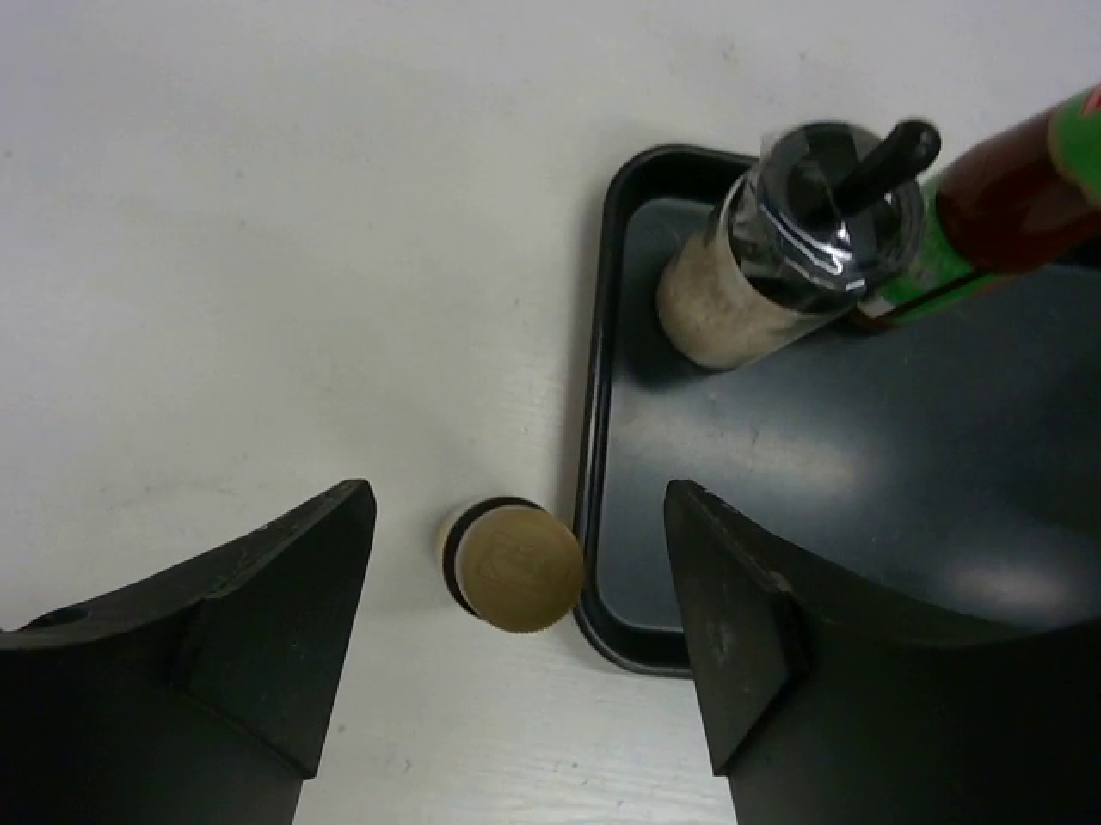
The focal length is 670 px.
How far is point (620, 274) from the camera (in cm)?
31.7
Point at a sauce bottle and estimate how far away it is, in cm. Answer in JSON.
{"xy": [1015, 201], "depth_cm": 22.9}
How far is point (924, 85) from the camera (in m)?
0.365
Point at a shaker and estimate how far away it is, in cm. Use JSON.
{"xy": [819, 224], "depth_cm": 21.7}
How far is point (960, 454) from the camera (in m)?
0.334
